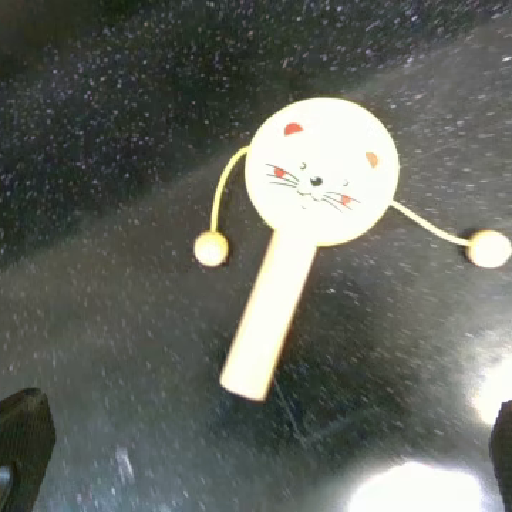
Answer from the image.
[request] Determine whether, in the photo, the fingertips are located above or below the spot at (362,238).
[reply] below
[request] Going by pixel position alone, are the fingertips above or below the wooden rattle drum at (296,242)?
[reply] below
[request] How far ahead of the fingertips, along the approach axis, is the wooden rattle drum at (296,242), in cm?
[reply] 6.0 centimetres
